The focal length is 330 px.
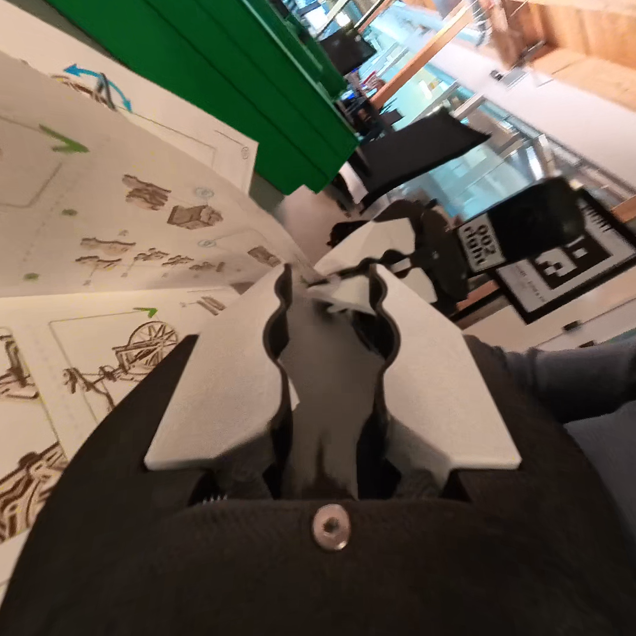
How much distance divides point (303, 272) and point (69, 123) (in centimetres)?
10.6

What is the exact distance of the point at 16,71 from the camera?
63mm

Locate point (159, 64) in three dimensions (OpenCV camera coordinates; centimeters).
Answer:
(-12.5, -20.4, 26.2)

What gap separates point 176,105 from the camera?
149mm

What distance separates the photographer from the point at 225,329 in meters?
0.10

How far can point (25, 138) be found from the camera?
0.07 m

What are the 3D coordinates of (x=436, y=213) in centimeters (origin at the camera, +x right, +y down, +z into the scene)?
(9.5, -8.3, 25.2)

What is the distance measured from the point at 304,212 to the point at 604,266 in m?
0.80

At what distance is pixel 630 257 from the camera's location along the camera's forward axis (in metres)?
0.73

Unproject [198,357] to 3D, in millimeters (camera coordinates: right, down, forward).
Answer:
(-31, 10, 89)

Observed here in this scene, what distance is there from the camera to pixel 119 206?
10.6 centimetres

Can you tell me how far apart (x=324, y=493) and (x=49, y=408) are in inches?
5.21

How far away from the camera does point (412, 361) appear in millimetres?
85

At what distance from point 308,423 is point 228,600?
16.2cm

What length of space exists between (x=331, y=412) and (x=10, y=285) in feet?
0.57

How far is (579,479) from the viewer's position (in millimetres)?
59

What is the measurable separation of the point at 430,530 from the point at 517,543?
0.01 metres

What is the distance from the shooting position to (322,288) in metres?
0.17
